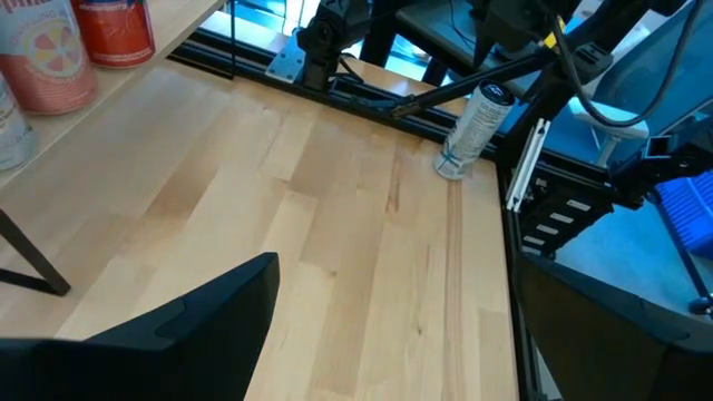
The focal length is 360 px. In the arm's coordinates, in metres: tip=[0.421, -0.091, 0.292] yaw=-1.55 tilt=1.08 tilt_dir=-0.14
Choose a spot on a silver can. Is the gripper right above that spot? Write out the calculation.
Silver can: pixel (18, 138)
Going straight down, the gripper lands: below the image
Error right in the image ≈ -0.218 m
Error up in the image ≈ 0.137 m
Image right, in the arm's axes = (cos(yaw), sin(yaw)) = (cos(-1.55), sin(-1.55)) = (0.021, -1.000)
Image up, in the arm's axes = (-sin(yaw), cos(yaw)) = (1.000, 0.021)
Move = error right × image right + error up × image up = -0.218 × (0.021, -1.000) + 0.137 × (1.000, 0.021) = (0.132, 0.221) m
Goal = tip + move = (0.421, -0.091) + (0.132, 0.221) = (0.553, 0.130) m
Length of the move = √(0.132² + 0.221²) = 0.257 m
Lined up (within 0.02 m)? 0.257 ≥ 0.02, so no
